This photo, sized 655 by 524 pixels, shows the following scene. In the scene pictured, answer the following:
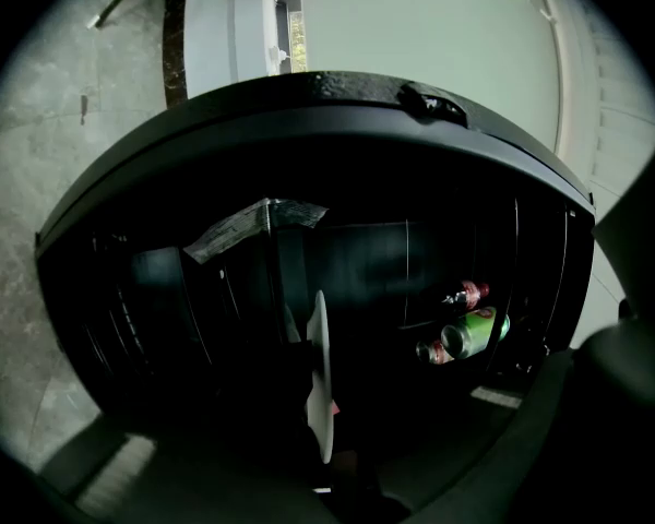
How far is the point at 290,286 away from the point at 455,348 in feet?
0.978

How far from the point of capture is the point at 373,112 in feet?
0.238

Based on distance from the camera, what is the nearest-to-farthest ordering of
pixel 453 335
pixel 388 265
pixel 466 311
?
pixel 453 335 < pixel 466 311 < pixel 388 265

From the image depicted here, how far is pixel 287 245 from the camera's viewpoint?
295 millimetres

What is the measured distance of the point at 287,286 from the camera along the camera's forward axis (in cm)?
31.2

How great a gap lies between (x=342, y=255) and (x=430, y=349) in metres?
0.249

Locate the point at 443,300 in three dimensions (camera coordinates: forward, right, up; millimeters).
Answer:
(237, 192, -64)

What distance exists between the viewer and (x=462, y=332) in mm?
183

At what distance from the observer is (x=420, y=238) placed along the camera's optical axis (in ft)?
1.113

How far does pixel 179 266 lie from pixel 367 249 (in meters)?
0.345

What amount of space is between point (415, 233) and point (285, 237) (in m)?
0.273

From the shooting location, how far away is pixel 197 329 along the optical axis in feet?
0.759

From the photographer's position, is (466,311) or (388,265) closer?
(466,311)

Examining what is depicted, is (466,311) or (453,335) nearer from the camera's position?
(453,335)

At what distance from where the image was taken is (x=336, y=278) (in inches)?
13.41

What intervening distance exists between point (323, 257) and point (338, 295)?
91 millimetres

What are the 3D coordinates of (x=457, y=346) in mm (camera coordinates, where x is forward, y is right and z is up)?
(187, 189, -122)

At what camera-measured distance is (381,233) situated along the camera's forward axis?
0.326 m

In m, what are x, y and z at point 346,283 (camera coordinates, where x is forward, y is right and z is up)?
(0.346, 0.041, -0.045)

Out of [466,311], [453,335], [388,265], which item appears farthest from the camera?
[388,265]

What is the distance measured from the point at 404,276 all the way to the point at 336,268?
156mm

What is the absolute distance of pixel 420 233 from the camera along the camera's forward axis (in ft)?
1.107
